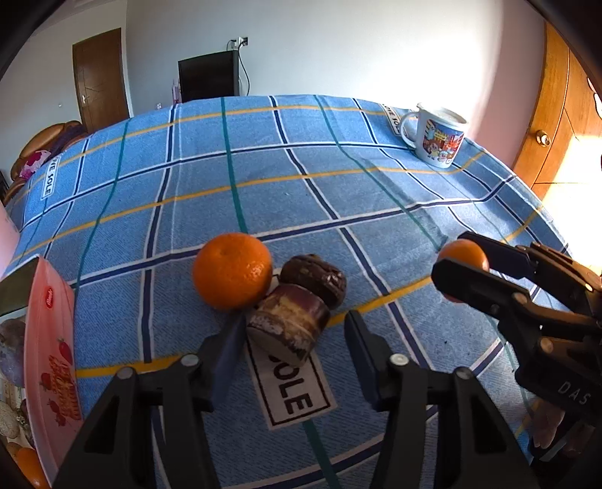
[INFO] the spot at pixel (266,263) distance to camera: 12.6 centimetres
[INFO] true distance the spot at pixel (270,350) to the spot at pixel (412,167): 32.1 centimetres
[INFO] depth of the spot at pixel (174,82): 150.3 centimetres
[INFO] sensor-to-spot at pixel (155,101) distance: 207.4 centimetres
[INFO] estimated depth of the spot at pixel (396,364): 7.0 centimetres
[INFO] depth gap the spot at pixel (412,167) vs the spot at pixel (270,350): 18.5 centimetres
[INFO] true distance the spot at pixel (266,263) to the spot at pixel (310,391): 7.3 centimetres
